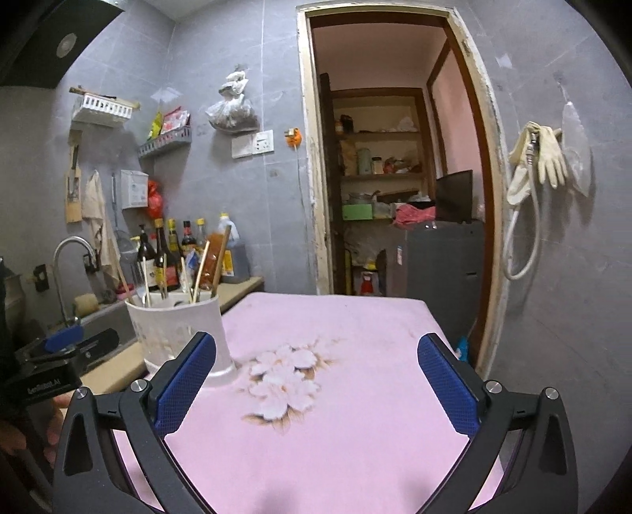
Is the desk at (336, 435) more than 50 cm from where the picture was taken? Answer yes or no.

No

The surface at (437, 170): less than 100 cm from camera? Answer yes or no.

No

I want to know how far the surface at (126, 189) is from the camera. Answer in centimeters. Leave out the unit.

72.0

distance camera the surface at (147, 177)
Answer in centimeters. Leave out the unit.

80.5

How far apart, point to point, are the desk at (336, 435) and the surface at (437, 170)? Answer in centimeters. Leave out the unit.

205.5

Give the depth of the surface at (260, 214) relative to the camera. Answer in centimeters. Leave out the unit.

86.5

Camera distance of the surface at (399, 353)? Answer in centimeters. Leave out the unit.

35.0

